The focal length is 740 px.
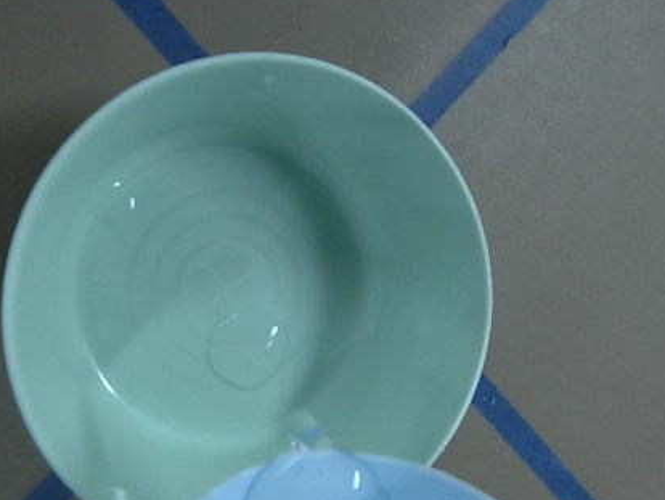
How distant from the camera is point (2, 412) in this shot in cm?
19.4

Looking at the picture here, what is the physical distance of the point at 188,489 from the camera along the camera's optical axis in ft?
0.632

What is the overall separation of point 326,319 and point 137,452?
0.217 feet

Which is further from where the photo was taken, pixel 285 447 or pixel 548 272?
pixel 548 272

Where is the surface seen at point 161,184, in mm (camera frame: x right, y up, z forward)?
(-47, 18, 200)

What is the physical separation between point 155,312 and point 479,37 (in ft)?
0.433

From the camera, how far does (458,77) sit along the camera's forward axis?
9.35 inches

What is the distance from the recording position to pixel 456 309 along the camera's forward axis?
0.655ft

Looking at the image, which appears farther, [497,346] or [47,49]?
[497,346]

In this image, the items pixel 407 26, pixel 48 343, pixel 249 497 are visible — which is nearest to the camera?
pixel 249 497

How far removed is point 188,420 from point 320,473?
65 millimetres

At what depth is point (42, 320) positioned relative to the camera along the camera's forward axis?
0.567 ft

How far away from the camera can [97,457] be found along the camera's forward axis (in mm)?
176

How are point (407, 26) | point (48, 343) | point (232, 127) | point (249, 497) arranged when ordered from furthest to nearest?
point (407, 26) > point (232, 127) > point (48, 343) > point (249, 497)

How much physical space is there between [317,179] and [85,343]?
0.257 feet

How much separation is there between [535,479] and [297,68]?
0.556ft

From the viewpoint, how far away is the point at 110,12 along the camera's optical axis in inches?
7.77

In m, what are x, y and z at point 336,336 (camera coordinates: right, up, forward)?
(0.001, -0.026, 0.220)

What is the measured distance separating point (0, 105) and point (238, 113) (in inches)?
2.45

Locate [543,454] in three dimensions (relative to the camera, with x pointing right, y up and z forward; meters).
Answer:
(0.073, -0.071, 0.260)

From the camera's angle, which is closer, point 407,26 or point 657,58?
point 407,26

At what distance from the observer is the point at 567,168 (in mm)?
255

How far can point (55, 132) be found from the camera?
19.4 centimetres
